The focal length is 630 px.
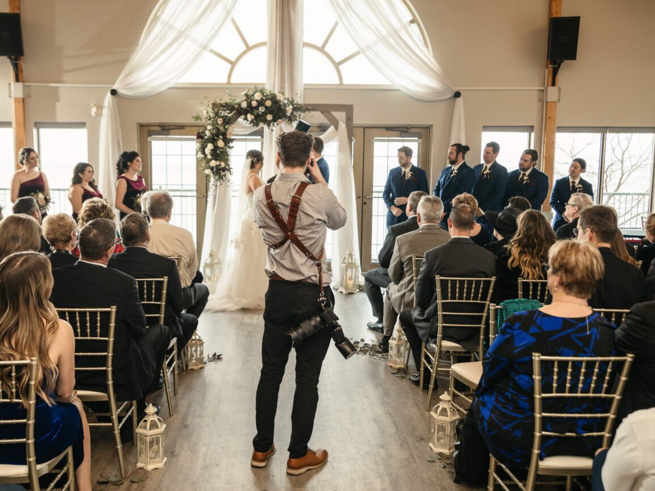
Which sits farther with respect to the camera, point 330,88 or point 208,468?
point 330,88

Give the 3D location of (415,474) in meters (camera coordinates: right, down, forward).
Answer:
(0.44, 1.15, 3.18)

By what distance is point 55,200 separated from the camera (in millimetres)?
8875

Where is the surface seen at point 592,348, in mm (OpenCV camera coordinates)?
(980, 383, 2389)

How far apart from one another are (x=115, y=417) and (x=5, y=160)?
6.72 m

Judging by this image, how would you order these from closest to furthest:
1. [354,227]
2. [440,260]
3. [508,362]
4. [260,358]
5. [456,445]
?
1. [508,362]
2. [456,445]
3. [440,260]
4. [260,358]
5. [354,227]

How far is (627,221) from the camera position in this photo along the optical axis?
31.8 ft

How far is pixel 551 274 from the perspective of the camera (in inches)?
96.9

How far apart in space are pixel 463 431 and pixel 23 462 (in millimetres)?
1925

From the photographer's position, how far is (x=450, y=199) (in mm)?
7525

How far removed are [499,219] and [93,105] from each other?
5.74 metres

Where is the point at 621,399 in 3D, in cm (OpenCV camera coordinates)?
(113, 60, 250)

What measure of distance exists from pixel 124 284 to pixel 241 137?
19.6 feet

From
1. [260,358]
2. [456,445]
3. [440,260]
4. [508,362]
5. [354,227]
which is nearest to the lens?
[508,362]

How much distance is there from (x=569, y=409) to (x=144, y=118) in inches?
282

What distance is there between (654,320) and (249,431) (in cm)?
224

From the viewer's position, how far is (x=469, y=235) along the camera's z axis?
4065 mm

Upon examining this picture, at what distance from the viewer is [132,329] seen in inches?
123

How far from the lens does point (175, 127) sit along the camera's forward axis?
8431 millimetres

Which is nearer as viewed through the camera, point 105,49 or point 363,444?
point 363,444

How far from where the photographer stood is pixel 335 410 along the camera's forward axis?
13.0 feet

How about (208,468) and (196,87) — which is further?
(196,87)

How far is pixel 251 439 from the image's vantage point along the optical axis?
353cm
